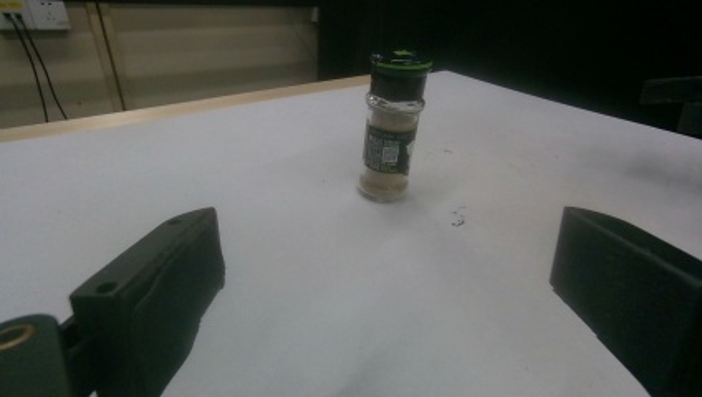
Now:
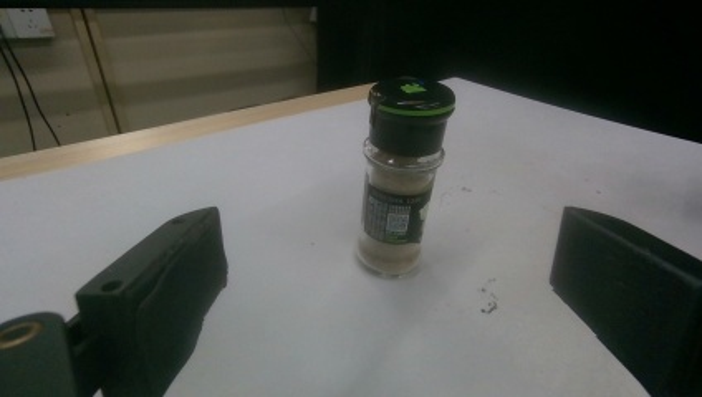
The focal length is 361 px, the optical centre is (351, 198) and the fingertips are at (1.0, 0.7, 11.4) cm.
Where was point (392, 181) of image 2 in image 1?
[386, 121]
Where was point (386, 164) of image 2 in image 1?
[382, 108]
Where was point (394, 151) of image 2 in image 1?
[389, 98]
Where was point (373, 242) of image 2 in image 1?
[371, 173]
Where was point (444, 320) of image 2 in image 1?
[424, 228]
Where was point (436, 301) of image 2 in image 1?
[418, 218]
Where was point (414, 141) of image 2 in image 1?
[403, 90]
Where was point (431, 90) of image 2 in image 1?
[417, 56]
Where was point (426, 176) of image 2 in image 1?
[412, 117]
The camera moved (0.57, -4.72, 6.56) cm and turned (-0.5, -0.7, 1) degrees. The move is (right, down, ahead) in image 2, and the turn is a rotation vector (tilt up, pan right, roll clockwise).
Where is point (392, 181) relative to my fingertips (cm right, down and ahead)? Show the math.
In image 1: (386, 121)
Lens distortion: small
Without the rotation = (386, 121) rotated by (0.5, 0.7, -1) degrees = (389, 117)
Parallax in y = 117 − 181 = -64 px
Pixels from centre = 117 − 198 = -81 px
Depth = (focal length × move down − pixels from centre × move ahead) ÷ parallax = (361 × (-4.72) − (-81) × 6.56) ÷ (-64) = (-1703.92 − (-531.36)) ÷ (-64) = -1172.56 ÷ (-64) = 18.3 cm
Right of the camera = (x − centre x) × depth ÷ focal length = (392 − 351) × 18.3 ÷ 361 = 2.1 cm
Down from the camera = (y − centre y) × depth ÷ focal length = (181 − 198) × 18.3 ÷ 361 = -0.9 cm
From the fingertips = (right, down, depth) − fingertips = (2.1, -0.9, 18.3) − (1.0, 0.7, 11.4) = (1.1, -1.6, 6.9) cm
Is that point where the fingertips would close? no
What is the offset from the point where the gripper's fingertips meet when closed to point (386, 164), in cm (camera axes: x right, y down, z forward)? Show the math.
In image 1: (382, 108)
Lens distortion: small
Without the rotation = (382, 108) rotated by (0.5, 0.7, -1) degrees = (385, 104)
Parallax in y = 104 − 164 = -60 px
Pixels from centre = 104 − 198 = -94 px
Depth = (focal length × move down − pixels from centre × move ahead) ÷ parallax = (361 × (-4.72) − (-94) × 6.56) ÷ (-60) = (-1703.92 − (-616.64)) ÷ (-60) = -1087.28 ÷ (-60) = 18.1 cm
Right of the camera = (x − centre x) × depth ÷ focal length = (386 − 351) × 18.1 ÷ 361 = 1.8 cm
Down from the camera = (y − centre y) × depth ÷ focal length = (164 − 198) × 18.1 ÷ 361 = -1.7 cm
From the fingertips = (right, down, depth) − fingertips = (1.8, -1.7, 18.1) − (1.0, 0.7, 11.4) = (0.8, -2.4, 6.7) cm
Is that point where the fingertips would close? no
